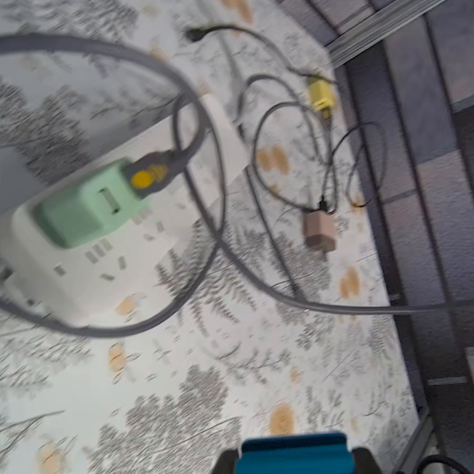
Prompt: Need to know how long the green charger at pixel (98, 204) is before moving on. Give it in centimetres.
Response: 5.2 cm.

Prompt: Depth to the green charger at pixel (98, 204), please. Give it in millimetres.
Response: 179 mm.

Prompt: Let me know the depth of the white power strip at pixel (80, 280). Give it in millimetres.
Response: 210 mm.

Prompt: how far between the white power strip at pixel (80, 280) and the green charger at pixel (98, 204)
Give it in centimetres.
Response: 5.4 cm.

